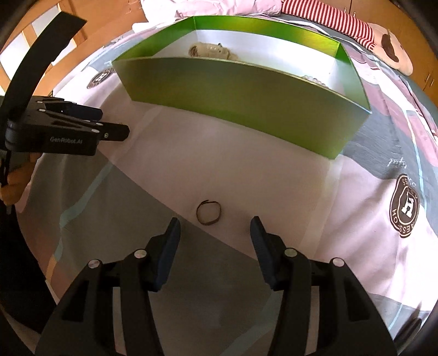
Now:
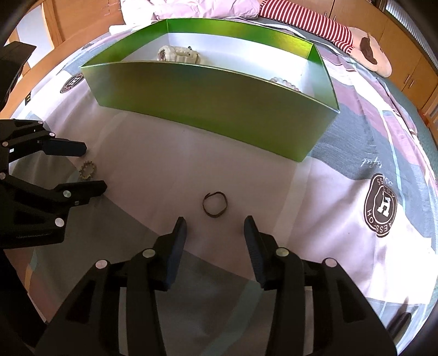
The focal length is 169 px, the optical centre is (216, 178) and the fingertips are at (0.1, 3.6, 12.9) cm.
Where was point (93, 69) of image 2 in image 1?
[125, 64]
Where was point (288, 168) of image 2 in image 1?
[322, 165]
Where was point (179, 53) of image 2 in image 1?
[210, 50]
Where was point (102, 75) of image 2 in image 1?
[135, 70]
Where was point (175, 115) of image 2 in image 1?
[210, 110]
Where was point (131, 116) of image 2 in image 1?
[166, 110]
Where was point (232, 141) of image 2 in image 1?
[268, 136]
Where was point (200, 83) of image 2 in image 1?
[234, 79]
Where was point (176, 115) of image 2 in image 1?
[212, 110]
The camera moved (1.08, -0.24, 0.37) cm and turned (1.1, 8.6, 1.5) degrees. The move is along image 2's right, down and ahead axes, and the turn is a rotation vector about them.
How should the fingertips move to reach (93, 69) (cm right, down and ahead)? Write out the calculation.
In image 1: (125, 64)
Lens distortion: too large to triangulate
Depth ≈ 12.0 cm
Right of the camera ≈ -13.7 cm
Down from the camera ≈ -12.1 cm
Offset = (right, down, depth) - fingertips = (-13.7, -12.1, 12.0) - (0.1, 3.6, 12.9) = (-13.8, -15.7, -0.9) cm
Would closing now pinch that exact spot? no
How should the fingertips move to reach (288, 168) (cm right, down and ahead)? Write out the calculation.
In image 1: (322, 165)
Lens distortion: too large to triangulate
Depth ≈ 14.9 cm
Right of the camera ≈ 6.8 cm
Down from the camera ≈ -0.9 cm
Offset = (right, down, depth) - fingertips = (6.8, -0.9, 14.9) - (0.1, 3.6, 12.9) = (6.7, -4.5, 2.0) cm
Would closing now pinch that exact spot? no
